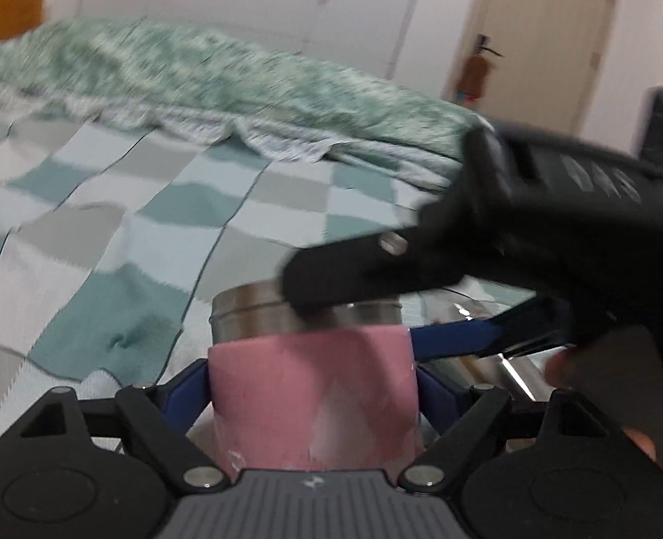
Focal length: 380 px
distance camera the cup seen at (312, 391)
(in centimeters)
11.0

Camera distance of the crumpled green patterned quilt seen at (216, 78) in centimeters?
67.1

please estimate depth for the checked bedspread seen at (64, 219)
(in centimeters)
29.0

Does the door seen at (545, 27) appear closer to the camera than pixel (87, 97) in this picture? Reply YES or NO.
NO

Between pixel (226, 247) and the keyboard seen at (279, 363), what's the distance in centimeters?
Can't see any keyboard

